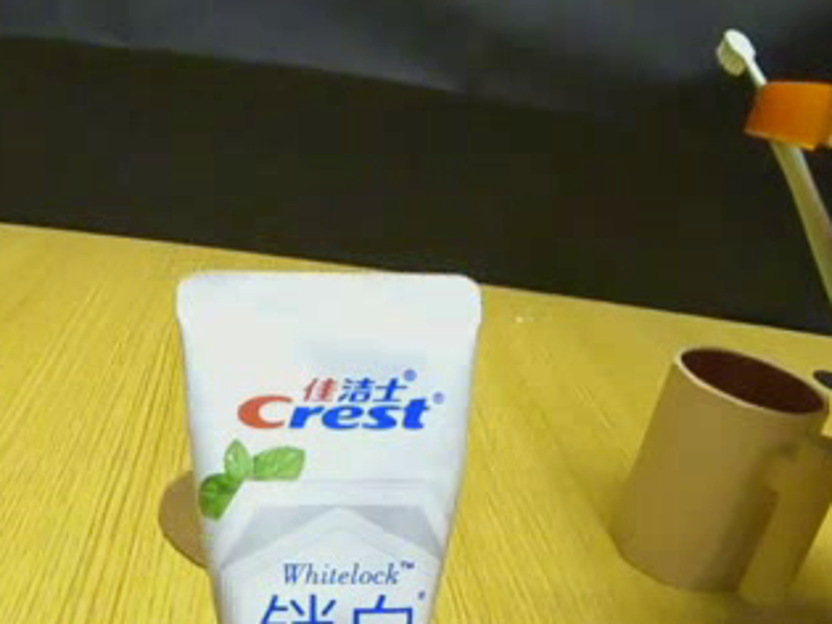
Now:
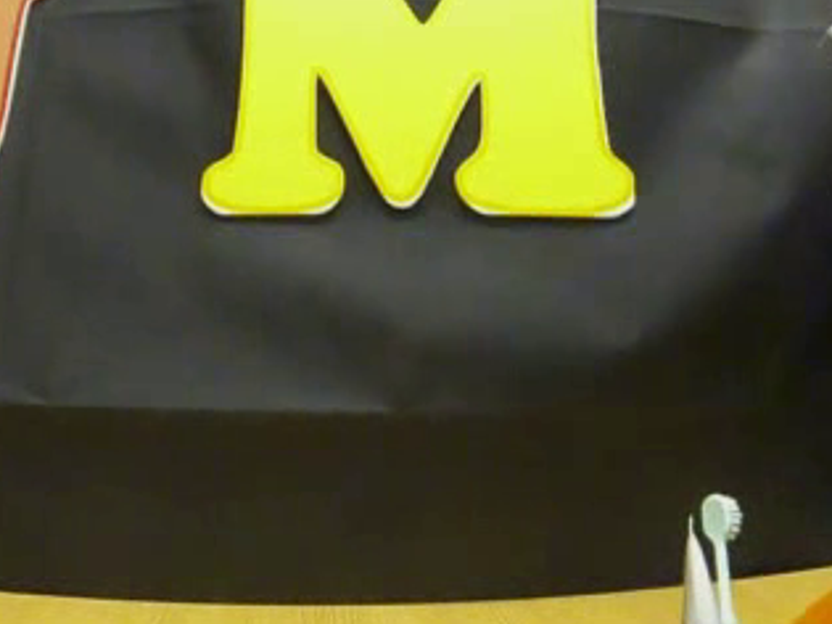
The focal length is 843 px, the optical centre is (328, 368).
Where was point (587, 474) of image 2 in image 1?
[635, 181]
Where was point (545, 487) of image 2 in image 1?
[578, 196]
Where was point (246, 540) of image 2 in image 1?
[294, 203]
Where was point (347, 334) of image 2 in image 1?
[421, 23]
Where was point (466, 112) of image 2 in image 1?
out of view
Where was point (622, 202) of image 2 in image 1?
out of view
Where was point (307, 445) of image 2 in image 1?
[366, 120]
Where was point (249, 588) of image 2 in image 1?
[288, 248]
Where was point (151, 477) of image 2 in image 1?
[213, 133]
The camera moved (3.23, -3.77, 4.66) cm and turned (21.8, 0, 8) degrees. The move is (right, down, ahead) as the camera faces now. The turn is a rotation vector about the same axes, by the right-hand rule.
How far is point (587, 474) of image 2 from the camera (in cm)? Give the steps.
In image 1: (635, 181)
Lens distortion: too large to triangulate
Depth by eye ≈ 65.8 cm
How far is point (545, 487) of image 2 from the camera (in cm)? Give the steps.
In image 1: (578, 196)
Lens distortion: too large to triangulate
Depth by eye ≈ 65.7 cm
